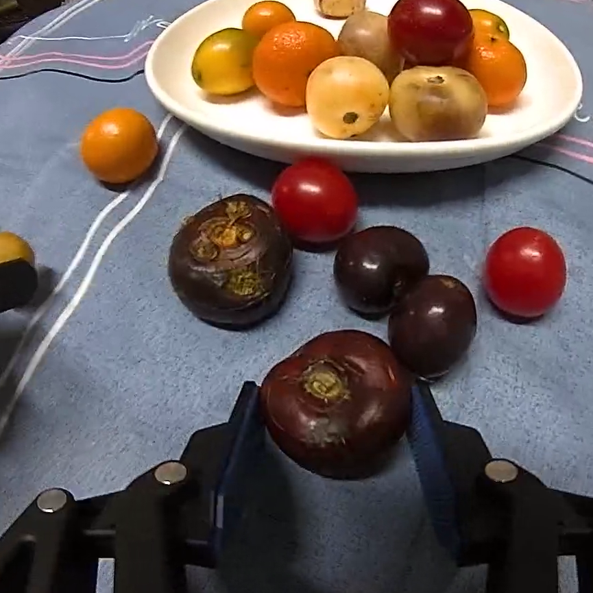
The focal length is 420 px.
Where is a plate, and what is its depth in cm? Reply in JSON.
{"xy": [368, 152], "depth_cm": 14.3}
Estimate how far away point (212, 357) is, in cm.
13.5
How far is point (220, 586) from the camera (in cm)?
9.3
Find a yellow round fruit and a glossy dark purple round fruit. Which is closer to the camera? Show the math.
Yellow round fruit: pixel (223, 56), depth ≈ 18.6 cm
Glossy dark purple round fruit: pixel (379, 260), depth ≈ 13.2 cm
Comparison: 13.2 < 18.6
Answer: glossy dark purple round fruit
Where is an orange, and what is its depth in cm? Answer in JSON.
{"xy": [288, 53], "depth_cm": 17.4}
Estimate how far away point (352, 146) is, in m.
0.143
